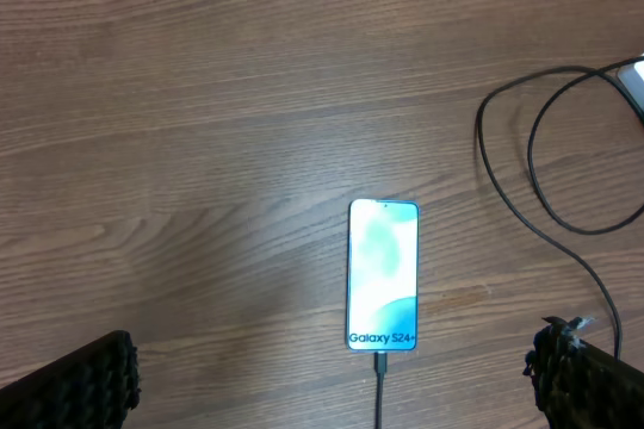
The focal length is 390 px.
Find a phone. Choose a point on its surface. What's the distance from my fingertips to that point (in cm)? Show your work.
Where the fingertips would meet: pixel (320, 352), depth ≈ 9.5 cm
Phone: pixel (383, 279), depth ≈ 41.1 cm
Forward = object depth - fingertip depth = 41.1 - 9.5 = 31.6 cm
Right of the fingertips ≈ 6.4 cm
Down from the fingertips ≈ 3.4 cm
Straight-line distance = √(forward² + right² + down²) = √(31.6² + 6.4² + 3.4²) = 32.4 cm
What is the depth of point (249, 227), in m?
0.405
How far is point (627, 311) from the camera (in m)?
0.457
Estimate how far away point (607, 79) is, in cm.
47.8
